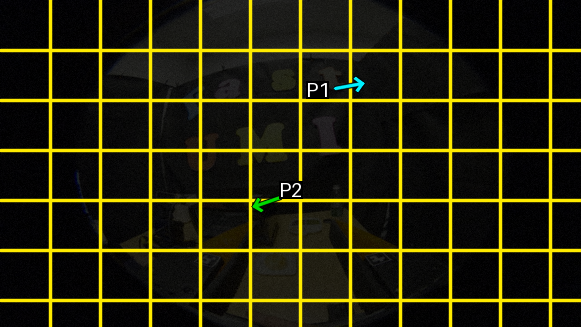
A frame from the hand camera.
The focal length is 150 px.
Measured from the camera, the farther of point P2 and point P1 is point P1.
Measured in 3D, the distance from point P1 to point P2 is 1.242 m.
